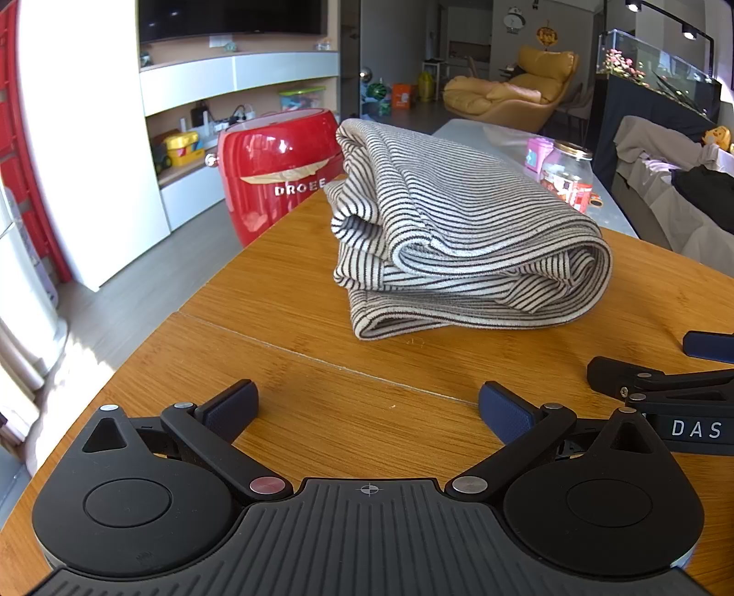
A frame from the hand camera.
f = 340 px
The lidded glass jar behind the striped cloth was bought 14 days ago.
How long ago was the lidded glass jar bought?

14 days ago

Would you say the spot at x=152, y=320 lies more than 60 in from where the camera is?

No

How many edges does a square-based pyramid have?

Eight edges

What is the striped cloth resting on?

A wooden tabletop

I'd like the distance from the camera to the folded striped garment at x=459, y=229. Answer in inches.

7.0

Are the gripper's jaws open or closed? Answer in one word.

Open

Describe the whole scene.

A black gripper reaches over a wooden table where a black-and-white striped cloth lies bundled up. Behind it is a living area with a shiny red object, white shelving and a glass jar on another surface. A tan leather armchair and a covered sofa are further back.

